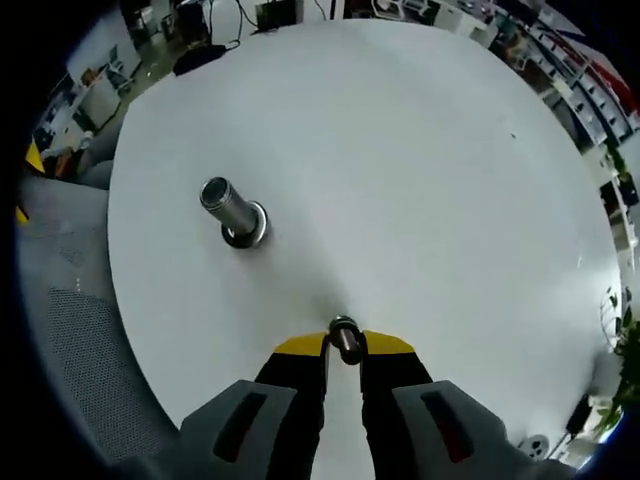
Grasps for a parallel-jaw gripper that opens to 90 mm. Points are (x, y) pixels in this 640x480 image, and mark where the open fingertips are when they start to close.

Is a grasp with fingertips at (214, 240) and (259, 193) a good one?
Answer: Yes

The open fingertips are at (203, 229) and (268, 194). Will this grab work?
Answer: Yes

